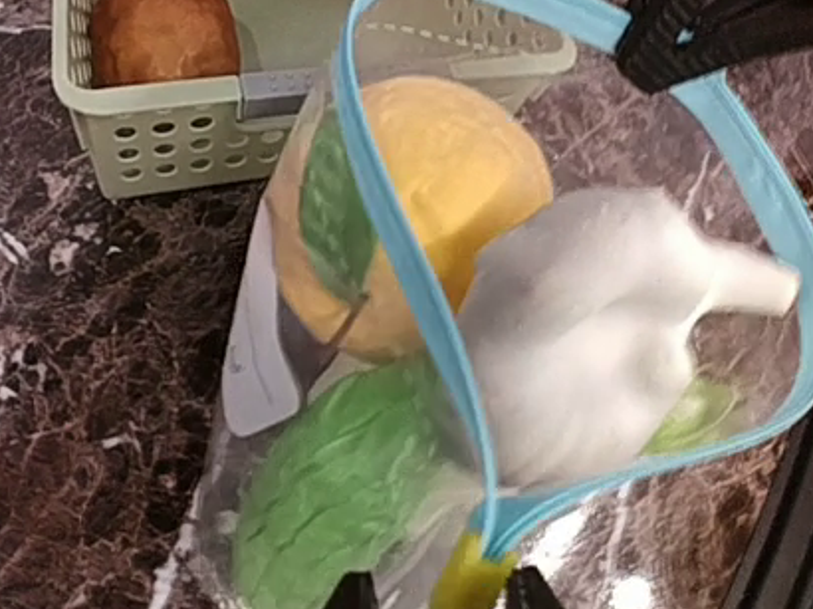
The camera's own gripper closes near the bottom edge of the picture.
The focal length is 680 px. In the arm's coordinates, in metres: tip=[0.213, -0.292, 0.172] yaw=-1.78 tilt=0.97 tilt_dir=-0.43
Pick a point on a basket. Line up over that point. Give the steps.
Basket: pixel (167, 135)
Going straight down, the gripper lands at: (441, 597)
Gap right in the picture ≈ -0.070 m
Gap up in the picture ≈ 0.155 m
Picture right, in the arm's axes = (cos(yaw), sin(yaw)) = (cos(-1.78), sin(-1.78)) = (-0.208, -0.978)
Picture up, in the arm's axes = (-sin(yaw), cos(yaw)) = (0.978, -0.208)
Move = gap right × picture right + gap up × picture up = -0.070 × (-0.208, -0.978) + 0.155 × (0.978, -0.208) = (0.166, 0.036) m
Goal = tip + move = (0.213, -0.292) + (0.166, 0.036) = (0.379, -0.256) m
Length of the move = √(0.166² + 0.036²) = 0.170 m
Lined up to begin with (within 0.02 m)? 0.170 ≥ 0.02, so no
